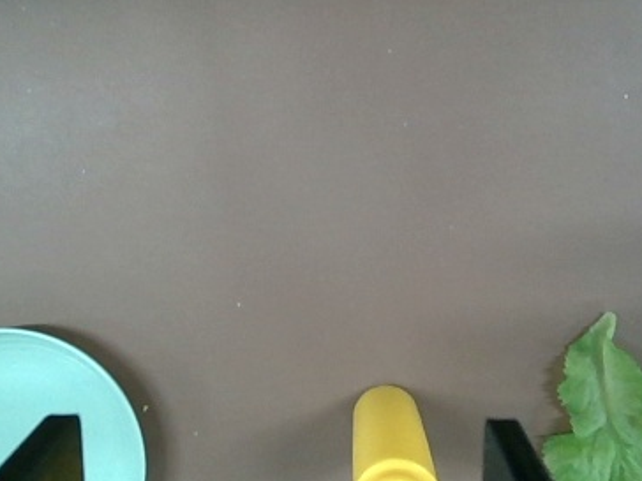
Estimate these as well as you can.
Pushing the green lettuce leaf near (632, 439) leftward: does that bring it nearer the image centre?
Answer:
yes
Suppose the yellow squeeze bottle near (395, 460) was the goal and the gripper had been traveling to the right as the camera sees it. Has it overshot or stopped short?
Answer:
stopped short
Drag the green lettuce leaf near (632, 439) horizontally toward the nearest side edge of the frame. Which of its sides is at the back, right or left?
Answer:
left
